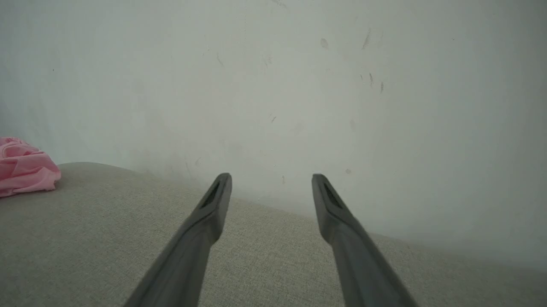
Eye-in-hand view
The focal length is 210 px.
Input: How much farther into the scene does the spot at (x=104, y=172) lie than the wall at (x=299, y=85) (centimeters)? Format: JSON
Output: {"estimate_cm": 5.7}
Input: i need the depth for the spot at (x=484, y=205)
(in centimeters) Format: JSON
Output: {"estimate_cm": 32.8}
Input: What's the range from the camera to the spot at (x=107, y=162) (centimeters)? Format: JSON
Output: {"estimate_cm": 69.8}
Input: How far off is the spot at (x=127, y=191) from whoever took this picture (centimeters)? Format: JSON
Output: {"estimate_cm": 35.6}
